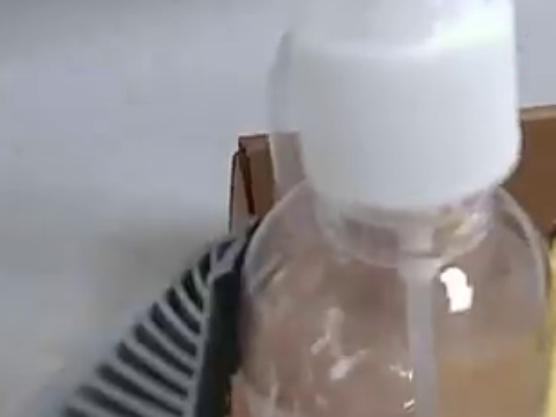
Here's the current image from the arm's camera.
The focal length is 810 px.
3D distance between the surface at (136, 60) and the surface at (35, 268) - 10.5 cm
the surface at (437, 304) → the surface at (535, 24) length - 24.7 cm
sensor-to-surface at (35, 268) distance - 24.9 cm
